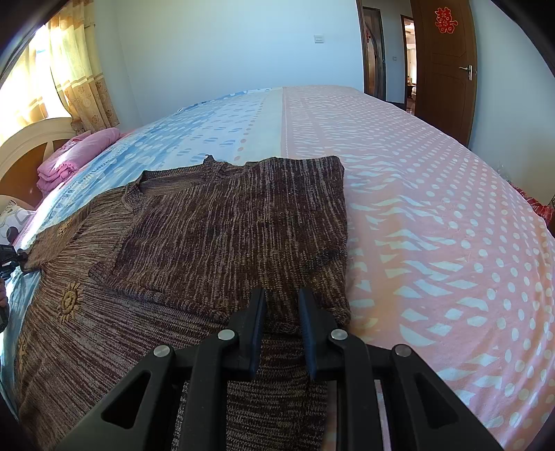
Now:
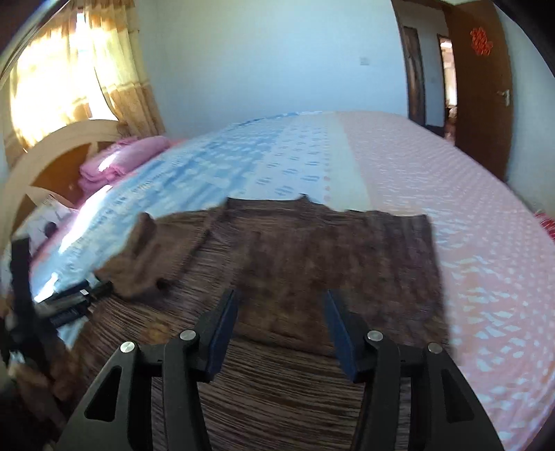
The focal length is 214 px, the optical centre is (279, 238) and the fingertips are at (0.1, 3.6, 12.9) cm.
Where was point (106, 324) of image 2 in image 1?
[41, 302]
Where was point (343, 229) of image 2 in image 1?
[235, 180]
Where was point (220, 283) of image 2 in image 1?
[116, 246]
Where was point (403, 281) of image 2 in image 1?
[289, 226]
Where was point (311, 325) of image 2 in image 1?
[177, 278]
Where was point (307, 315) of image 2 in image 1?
[176, 267]
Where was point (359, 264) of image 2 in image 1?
[240, 212]
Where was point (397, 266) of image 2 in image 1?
[284, 210]
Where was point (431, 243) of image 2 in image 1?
[337, 184]
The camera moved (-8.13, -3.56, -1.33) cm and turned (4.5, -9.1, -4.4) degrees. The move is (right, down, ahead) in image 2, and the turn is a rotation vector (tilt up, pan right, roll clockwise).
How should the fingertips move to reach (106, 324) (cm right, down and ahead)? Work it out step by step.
Match in image 1: (41, 302)
Lens distortion: too large to triangulate
Depth: about 19.1 cm
Right of the camera: about -22.6 cm
Down from the camera: about 11.1 cm
Offset = (right, down, depth) - fingertips = (-22.6, 11.1, 19.1) - (0.1, 3.6, 12.9) = (-22.7, 7.5, 6.2) cm
Between the fingers? no
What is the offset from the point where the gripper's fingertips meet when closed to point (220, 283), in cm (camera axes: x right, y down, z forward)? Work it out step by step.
Match in image 1: (116, 246)
Lens distortion: too large to triangulate
Depth: about 22.3 cm
Right of the camera: about -6.5 cm
Down from the camera: about 4.8 cm
Offset = (right, down, depth) - fingertips = (-6.5, 4.8, 22.3) - (0.1, 3.6, 12.9) = (-6.6, 1.2, 9.4) cm
Between the fingers? no
